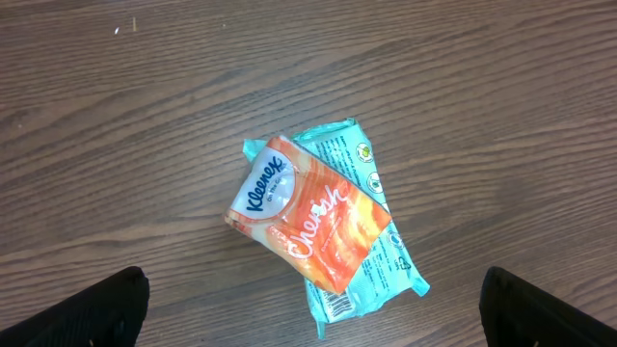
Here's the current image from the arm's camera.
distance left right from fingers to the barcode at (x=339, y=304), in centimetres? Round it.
right 2 cm

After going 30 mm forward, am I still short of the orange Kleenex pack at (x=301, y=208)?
yes

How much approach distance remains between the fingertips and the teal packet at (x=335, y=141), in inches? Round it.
4 in

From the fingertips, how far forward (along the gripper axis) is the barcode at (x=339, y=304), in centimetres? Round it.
6 cm

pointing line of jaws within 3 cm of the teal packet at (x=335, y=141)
yes

